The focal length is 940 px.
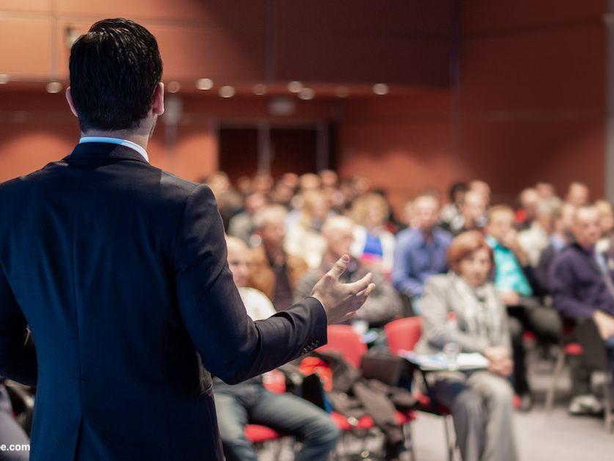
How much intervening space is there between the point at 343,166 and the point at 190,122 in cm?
293

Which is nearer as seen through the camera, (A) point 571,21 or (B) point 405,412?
(B) point 405,412

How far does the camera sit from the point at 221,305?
1550 mm

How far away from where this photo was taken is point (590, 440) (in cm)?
631

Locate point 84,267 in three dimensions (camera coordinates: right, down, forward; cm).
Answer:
(-37, 6, 159)

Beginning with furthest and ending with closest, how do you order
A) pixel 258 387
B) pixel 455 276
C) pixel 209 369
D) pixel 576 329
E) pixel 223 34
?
pixel 223 34 > pixel 576 329 > pixel 455 276 > pixel 258 387 > pixel 209 369

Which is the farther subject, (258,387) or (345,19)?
(345,19)

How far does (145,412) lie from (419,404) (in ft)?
12.1

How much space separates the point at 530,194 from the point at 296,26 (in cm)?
406

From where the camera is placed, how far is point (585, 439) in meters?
6.34

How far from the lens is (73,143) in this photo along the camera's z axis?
1462 centimetres

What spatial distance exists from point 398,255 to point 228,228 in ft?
7.19

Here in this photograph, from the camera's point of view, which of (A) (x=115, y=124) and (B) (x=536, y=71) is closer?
(A) (x=115, y=124)

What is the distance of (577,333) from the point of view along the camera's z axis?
6.56 meters

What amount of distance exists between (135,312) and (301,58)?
36.6 ft

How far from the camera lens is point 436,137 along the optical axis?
14819 millimetres

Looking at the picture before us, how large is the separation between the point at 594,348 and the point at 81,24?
23.8 ft

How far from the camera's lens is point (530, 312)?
24.8 feet

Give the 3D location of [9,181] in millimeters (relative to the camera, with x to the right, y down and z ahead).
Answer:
(-529, -87, 1688)

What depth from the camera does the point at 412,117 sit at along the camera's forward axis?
50.4 feet

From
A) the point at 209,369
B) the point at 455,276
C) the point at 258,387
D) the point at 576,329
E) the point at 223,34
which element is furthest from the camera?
the point at 223,34

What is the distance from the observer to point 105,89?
1598mm

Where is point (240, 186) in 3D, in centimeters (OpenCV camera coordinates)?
(-108, -72, 1546)
